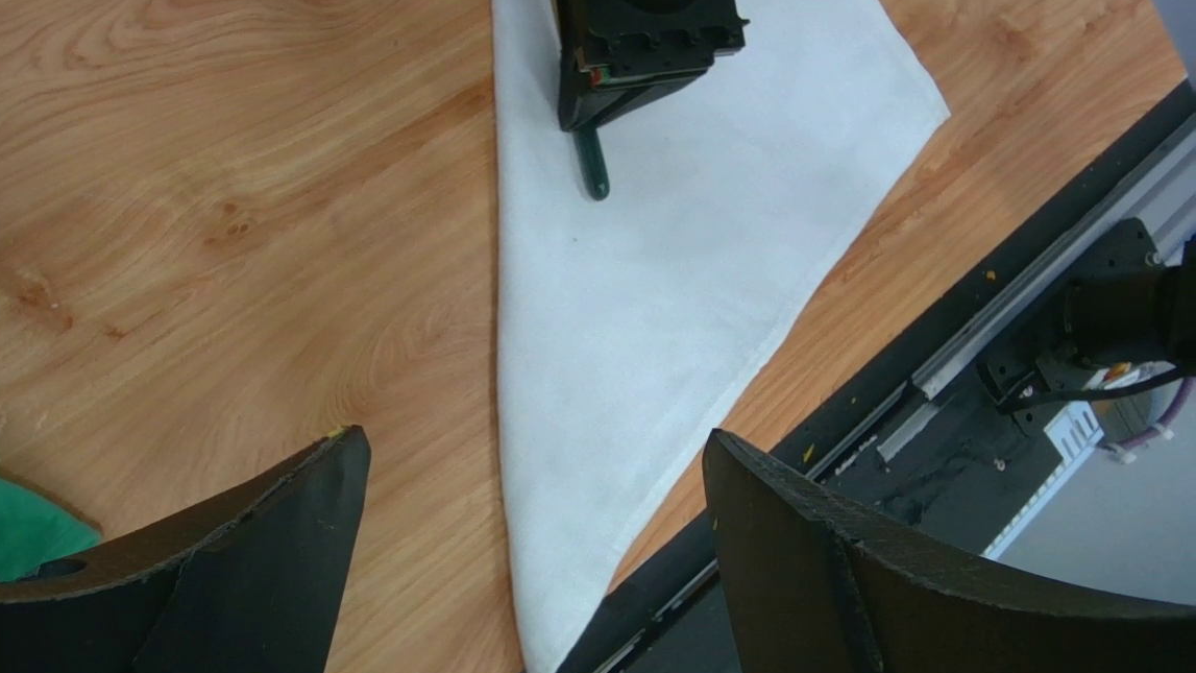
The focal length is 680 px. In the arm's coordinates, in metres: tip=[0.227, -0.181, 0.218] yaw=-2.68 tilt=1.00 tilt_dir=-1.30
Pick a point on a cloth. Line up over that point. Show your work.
Cloth: at (660, 278)
Where the gripper would land: (421, 433)
Error right in the image ≈ 0.135 m
Error up in the image ≈ 0.092 m
Image right, in the arm's axes = (cos(yaw), sin(yaw)) = (cos(-2.68), sin(-2.68)) = (-0.895, -0.445)
Image up, in the arm's axes = (-sin(yaw), cos(yaw)) = (0.445, -0.895)
Move = error right × image right + error up × image up = 0.135 × (-0.895, -0.445) + 0.092 × (0.445, -0.895) = (-0.080, -0.142) m
Target = tip + move = (0.227, -0.181) + (-0.080, -0.142) = (0.147, -0.323) m
Distance to move = √((-0.080)² + (-0.142)²) = 0.163 m
Already lined up (within 0.02 m)? 0.163 ≥ 0.02, so no
